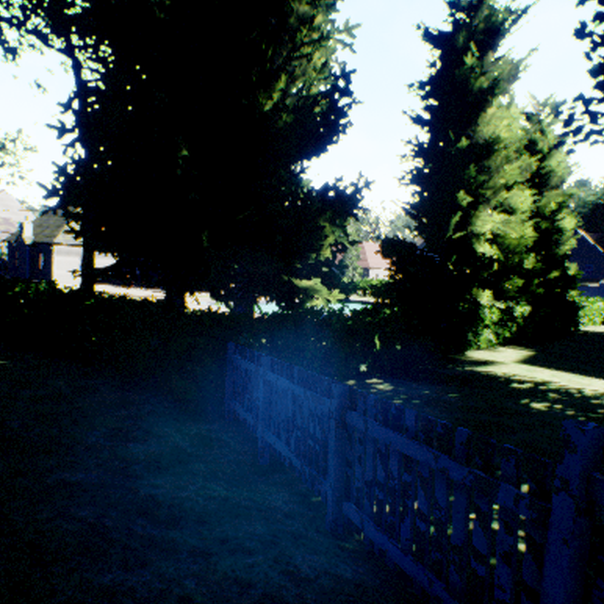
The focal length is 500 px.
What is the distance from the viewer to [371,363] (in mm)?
13286

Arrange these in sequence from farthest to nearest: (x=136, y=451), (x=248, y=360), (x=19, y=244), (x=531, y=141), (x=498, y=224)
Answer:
(x=19, y=244)
(x=531, y=141)
(x=498, y=224)
(x=248, y=360)
(x=136, y=451)

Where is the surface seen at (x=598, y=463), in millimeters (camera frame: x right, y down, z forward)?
(1296, 712, 2125)

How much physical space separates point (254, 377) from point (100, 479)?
8.36ft

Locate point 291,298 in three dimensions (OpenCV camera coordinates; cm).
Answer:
(-38, -9, 2023)

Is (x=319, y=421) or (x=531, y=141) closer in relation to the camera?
(x=319, y=421)

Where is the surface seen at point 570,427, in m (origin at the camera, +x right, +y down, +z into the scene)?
(1.18, 0.56, 2.15)

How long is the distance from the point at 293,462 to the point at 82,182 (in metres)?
20.4

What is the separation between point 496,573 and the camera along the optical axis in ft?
8.59

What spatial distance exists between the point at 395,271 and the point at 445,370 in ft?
33.5

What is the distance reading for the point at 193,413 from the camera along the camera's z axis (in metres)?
9.27

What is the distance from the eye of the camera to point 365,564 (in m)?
3.84

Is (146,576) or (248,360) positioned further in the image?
(248,360)

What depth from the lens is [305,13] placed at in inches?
723

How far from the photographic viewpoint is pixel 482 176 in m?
22.0

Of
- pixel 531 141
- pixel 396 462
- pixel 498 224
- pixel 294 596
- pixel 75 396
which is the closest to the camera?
pixel 294 596

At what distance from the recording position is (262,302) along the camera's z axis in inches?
1588

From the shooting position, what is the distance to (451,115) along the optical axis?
74.6 feet

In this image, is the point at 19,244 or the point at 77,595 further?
the point at 19,244

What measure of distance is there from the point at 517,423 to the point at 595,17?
1166 cm

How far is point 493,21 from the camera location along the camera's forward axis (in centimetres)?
2053

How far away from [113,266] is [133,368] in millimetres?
13128

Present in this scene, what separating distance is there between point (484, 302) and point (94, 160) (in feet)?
55.5
